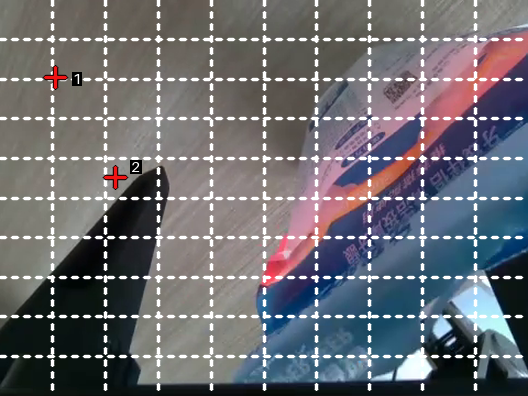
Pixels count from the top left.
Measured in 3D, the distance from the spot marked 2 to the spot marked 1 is seven centimetres.
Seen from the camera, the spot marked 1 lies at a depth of twenty-four centimetres.
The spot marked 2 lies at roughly twenty-six centimetres from the camera.
